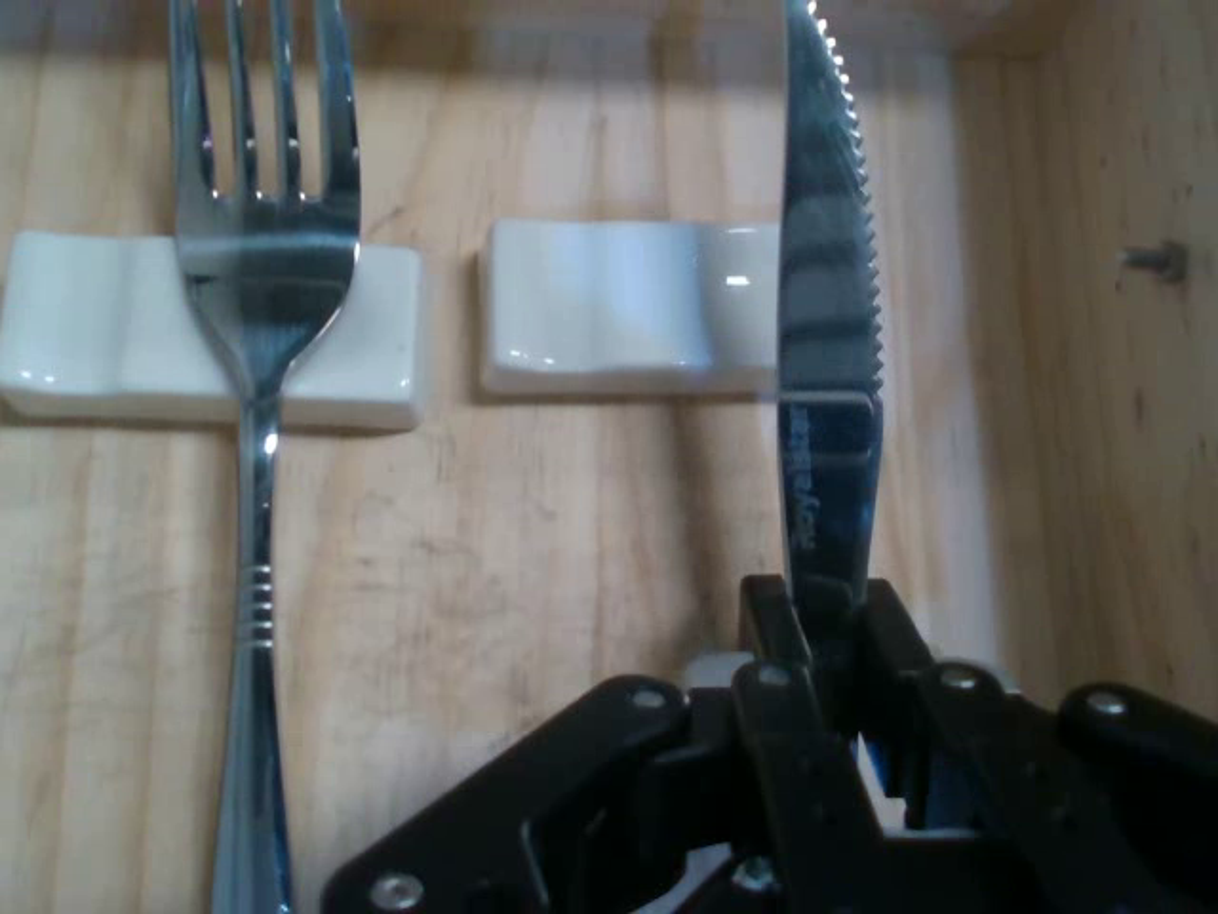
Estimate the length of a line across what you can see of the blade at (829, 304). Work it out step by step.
Actual span ≈ 1.4 cm
Opposite edges: (779, 304), (876, 304)
Span in pixels = 876 − 779 = 97 px
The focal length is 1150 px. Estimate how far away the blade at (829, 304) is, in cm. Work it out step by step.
Depth = focal length × actual span / span in pixels = 1150 × 1.4 / 97 = 16.6 cm
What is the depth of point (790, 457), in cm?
17.5
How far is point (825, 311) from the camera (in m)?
0.173
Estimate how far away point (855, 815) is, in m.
0.104
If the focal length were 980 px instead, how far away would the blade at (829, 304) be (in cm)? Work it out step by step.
Depth = focal length × actual span / span in pixels = 980 × 1.4 / 97 = 14.1 cm
